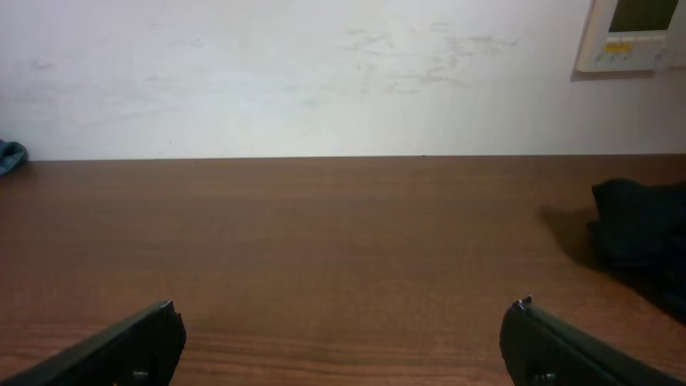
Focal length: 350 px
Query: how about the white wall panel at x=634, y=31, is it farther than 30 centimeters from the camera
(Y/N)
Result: Y
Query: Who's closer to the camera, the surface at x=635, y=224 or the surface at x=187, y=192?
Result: surface at x=635, y=224
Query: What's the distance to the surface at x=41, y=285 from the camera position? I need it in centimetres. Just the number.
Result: 36.1
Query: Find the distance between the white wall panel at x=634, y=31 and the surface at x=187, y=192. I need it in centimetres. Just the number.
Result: 70.6
